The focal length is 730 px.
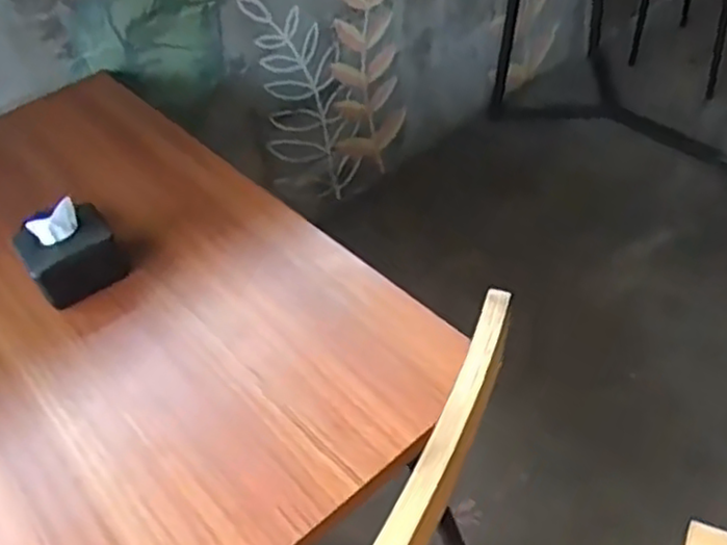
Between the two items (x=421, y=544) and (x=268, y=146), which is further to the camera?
(x=268, y=146)

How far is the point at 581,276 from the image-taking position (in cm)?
232.4

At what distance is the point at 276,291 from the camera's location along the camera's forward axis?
3.612ft

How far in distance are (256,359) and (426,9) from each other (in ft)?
5.619

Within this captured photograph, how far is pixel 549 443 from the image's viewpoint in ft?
5.295

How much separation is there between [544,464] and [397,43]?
142.0cm

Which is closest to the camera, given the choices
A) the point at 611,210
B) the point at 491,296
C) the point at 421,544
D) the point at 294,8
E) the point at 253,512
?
the point at 421,544

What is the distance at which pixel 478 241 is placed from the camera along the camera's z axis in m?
2.539

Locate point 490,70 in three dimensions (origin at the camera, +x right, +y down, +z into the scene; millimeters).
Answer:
(469, -746, 2660)

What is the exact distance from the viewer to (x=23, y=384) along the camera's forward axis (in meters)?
1.073

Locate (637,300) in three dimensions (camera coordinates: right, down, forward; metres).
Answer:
(0.835, 0.084, 2.185)

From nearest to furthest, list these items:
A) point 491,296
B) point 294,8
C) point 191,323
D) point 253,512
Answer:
point 491,296, point 253,512, point 191,323, point 294,8

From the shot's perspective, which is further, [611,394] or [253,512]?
[611,394]

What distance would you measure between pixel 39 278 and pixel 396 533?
2.759ft

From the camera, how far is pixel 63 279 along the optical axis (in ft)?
3.651

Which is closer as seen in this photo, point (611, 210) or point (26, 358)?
point (26, 358)

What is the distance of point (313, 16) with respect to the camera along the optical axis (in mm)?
2088

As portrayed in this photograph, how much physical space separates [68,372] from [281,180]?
130.3 cm

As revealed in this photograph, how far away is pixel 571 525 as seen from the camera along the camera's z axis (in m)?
1.503

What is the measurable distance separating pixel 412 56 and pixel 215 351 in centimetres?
166.0

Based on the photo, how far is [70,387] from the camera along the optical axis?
3.453ft

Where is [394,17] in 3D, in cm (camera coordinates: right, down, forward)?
(9.9, -80.5, 228.6)

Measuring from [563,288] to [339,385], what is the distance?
1.514 metres
